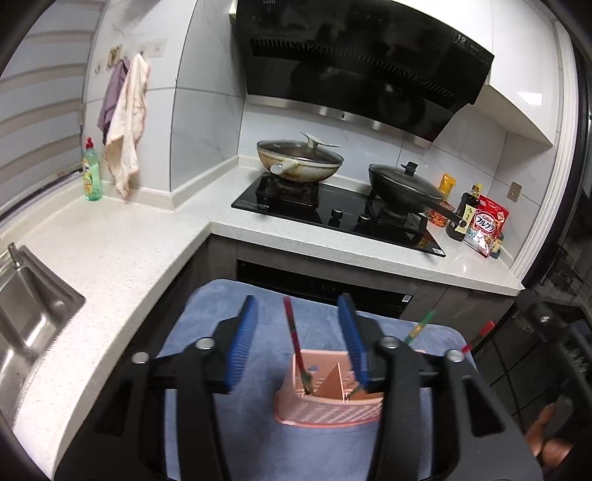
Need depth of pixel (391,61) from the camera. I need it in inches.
20.9 in
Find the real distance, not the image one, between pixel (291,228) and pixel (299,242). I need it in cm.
6.7 cm
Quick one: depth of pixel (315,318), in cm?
46.3 cm
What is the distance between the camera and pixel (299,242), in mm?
603 mm
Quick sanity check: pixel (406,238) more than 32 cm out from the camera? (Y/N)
Y
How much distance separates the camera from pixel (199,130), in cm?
63.3 cm
